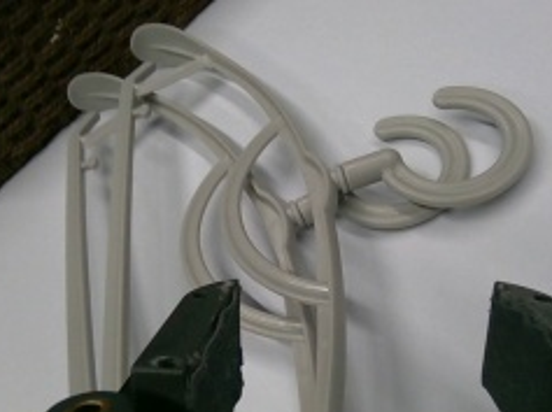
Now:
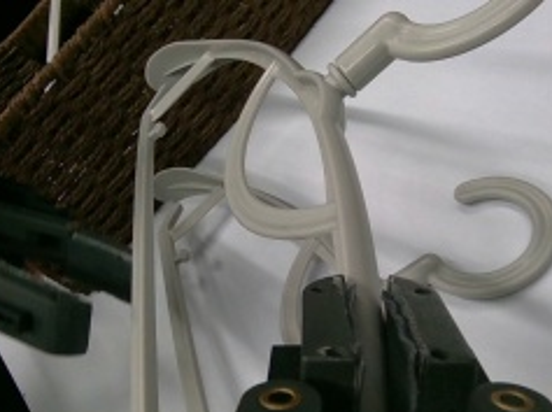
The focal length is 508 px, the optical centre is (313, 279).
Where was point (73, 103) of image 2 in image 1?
out of view
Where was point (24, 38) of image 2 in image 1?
out of view
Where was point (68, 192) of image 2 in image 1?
out of view
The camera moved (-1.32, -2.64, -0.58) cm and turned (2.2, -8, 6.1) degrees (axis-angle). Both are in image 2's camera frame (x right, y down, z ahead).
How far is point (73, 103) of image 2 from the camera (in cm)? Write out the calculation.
In image 1: out of view, so can't triangulate
Estimated depth ~ 33.4 cm
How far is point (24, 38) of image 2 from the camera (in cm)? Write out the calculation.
In image 1: out of view, so can't triangulate
Estimated depth ~ 50.8 cm
